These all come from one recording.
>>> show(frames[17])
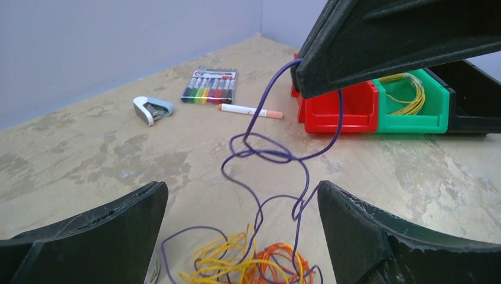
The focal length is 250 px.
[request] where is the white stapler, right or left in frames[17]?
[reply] Left.
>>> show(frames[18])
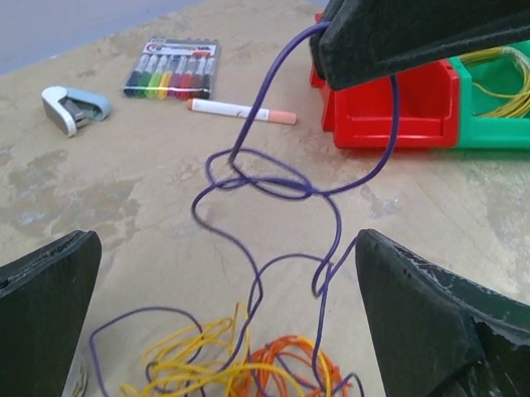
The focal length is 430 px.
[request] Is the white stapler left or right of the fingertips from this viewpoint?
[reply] Left.
